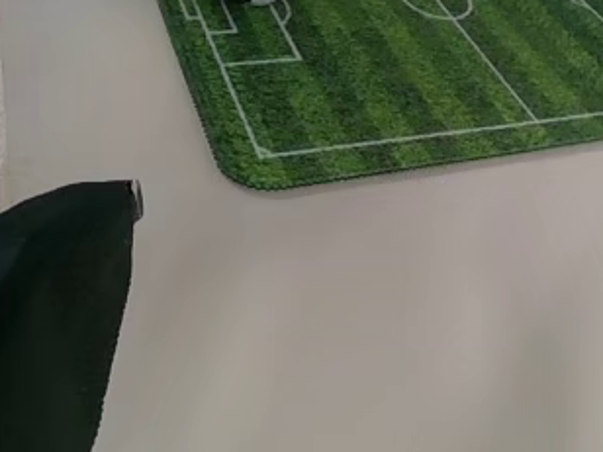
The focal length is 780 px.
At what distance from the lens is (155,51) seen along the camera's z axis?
0.277 meters

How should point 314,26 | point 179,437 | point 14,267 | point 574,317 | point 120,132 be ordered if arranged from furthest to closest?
point 314,26
point 120,132
point 574,317
point 179,437
point 14,267

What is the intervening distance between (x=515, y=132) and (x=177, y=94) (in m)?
0.118

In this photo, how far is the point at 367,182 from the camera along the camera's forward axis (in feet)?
0.793

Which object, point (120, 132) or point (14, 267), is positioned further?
point (120, 132)

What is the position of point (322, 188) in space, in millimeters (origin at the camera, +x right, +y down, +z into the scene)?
(7, -12, 237)

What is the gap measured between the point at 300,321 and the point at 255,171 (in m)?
0.056

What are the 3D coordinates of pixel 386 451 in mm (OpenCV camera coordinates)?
(20, 51, 179)

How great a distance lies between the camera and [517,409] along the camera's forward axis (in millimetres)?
190

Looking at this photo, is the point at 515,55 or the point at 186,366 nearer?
the point at 186,366

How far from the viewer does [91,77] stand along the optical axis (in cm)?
26.2

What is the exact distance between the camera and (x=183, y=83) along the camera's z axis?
0.872ft

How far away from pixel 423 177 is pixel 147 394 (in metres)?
0.111

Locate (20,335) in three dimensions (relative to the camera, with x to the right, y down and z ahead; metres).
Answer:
(-0.025, 0.010, 0.072)

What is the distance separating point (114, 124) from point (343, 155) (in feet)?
0.238

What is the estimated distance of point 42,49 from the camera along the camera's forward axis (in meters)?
0.269

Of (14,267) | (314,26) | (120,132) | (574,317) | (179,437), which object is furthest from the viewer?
(314,26)

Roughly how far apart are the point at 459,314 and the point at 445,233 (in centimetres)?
3.0

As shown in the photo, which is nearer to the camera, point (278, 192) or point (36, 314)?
point (36, 314)

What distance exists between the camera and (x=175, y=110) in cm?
25.5

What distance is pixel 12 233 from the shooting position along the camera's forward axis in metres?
0.079

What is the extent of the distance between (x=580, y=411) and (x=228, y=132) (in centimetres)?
13.3

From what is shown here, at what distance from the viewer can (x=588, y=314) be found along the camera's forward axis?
213 millimetres
